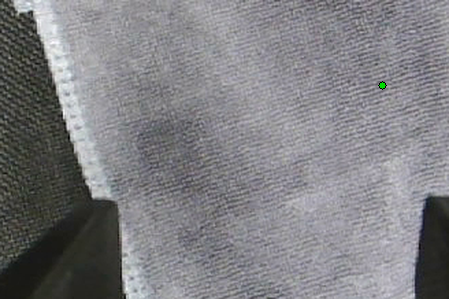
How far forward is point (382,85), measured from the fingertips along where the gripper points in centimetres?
approx. 8.1cm

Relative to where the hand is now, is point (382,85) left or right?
right

